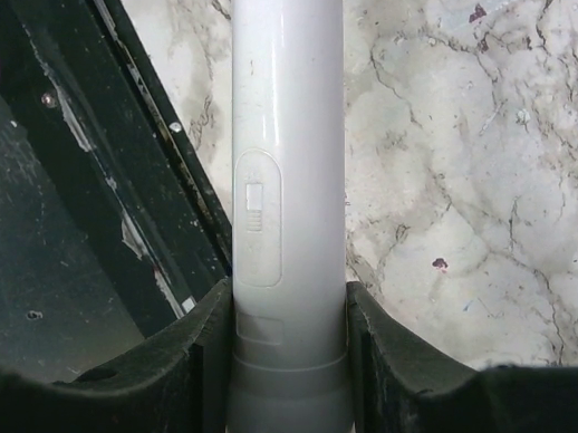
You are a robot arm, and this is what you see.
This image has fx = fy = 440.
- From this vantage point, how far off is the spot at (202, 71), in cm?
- 31.0 cm.
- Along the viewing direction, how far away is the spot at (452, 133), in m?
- 0.260 m.
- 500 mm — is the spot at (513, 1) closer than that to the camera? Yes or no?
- Yes.
